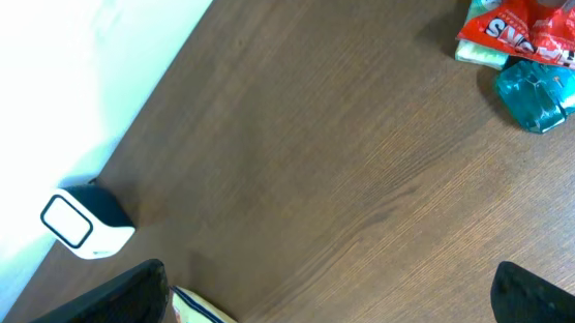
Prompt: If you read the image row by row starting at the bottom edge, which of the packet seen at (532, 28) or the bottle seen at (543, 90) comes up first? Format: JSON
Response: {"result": "the bottle"}

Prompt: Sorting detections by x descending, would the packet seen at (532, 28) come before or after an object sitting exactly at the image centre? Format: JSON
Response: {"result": "before"}

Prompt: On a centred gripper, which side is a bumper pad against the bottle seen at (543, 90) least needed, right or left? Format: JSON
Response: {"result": "left"}

